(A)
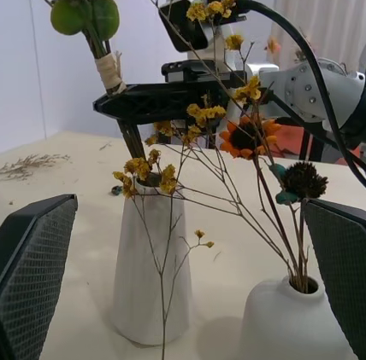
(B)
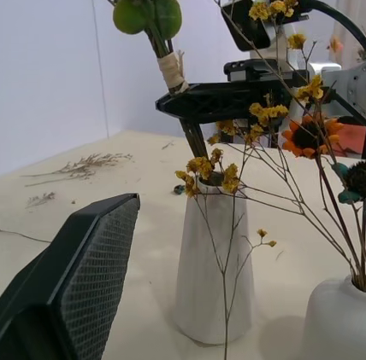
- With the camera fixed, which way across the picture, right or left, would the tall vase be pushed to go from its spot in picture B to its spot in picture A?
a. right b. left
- b
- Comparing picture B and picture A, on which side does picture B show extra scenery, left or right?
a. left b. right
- a
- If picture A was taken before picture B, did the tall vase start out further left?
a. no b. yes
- b
